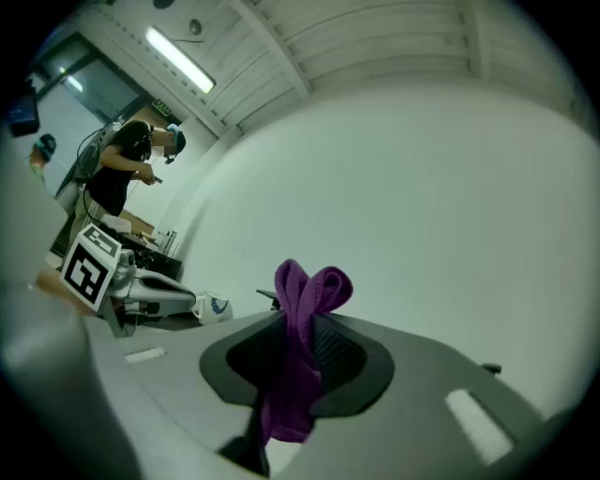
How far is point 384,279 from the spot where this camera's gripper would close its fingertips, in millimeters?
197

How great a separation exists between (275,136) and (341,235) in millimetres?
978

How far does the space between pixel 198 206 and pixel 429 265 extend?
1444 millimetres

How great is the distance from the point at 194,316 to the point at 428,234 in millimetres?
625

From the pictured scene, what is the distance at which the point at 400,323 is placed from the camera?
182 mm

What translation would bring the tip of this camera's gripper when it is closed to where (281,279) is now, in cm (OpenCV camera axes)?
(-0.9, -1.9, 0.6)

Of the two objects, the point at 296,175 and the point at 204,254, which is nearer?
the point at 296,175

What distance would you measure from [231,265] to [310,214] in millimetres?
326

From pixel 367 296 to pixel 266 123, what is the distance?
185.2 cm

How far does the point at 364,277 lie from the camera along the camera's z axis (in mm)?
247

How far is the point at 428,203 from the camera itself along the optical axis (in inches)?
9.08

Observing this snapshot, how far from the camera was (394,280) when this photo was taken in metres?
0.217

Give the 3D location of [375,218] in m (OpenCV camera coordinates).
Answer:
(0.160, -0.043, 0.284)

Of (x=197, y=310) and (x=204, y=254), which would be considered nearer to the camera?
(x=197, y=310)

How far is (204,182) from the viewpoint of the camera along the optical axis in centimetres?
141.1

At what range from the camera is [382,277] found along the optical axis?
0.751 feet

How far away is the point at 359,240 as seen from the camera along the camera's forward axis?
0.282m

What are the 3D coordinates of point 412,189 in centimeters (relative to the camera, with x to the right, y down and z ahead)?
(25.2, -11.0, 26.2)

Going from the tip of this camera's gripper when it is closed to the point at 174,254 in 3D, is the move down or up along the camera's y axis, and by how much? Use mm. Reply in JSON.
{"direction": "down", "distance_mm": 70}

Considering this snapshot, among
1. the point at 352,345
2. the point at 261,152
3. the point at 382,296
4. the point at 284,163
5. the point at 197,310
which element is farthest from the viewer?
the point at 261,152

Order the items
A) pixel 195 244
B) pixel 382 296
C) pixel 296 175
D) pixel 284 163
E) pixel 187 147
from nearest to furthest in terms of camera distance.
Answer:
pixel 382 296
pixel 296 175
pixel 284 163
pixel 195 244
pixel 187 147

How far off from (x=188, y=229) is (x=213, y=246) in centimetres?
57.9

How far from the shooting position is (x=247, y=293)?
37.3cm

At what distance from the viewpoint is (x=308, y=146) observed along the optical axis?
0.574 meters

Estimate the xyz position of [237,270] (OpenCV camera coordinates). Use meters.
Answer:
(-0.208, 0.104, 0.435)

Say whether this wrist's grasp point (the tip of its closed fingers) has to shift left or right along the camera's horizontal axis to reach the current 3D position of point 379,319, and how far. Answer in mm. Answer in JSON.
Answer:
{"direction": "right", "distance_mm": 139}

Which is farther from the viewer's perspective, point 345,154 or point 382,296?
point 345,154
